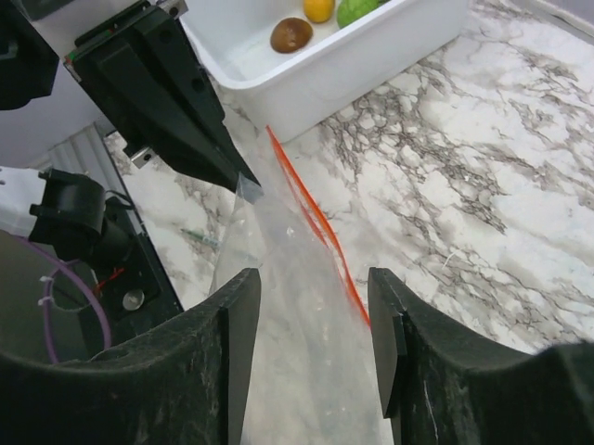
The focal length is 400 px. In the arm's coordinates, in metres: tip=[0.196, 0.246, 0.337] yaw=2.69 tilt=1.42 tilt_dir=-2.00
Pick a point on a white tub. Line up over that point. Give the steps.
White tub: pixel (296, 87)
Where the gripper would land: (378, 398)
Error right in the picture ~ -0.072 m
Error up in the picture ~ 0.359 m
Picture right, in the arm's axes = (cos(yaw), sin(yaw)) = (cos(2.69), sin(2.69)) = (-0.900, 0.436)
Picture up, in the arm's axes = (-sin(yaw), cos(yaw)) = (-0.436, -0.900)
Move = error right * picture right + error up * picture up = -0.072 * (-0.900, 0.436) + 0.359 * (-0.436, -0.900) = (-0.092, -0.354) m
Target = tip + move = (0.196, 0.246) + (-0.092, -0.354) = (0.104, -0.108) m
Length of the move = sqrt((-0.092)**2 + (-0.354)**2) = 0.366 m
Lined up to begin with (within 0.02 m)? 0.366 >= 0.02, so no
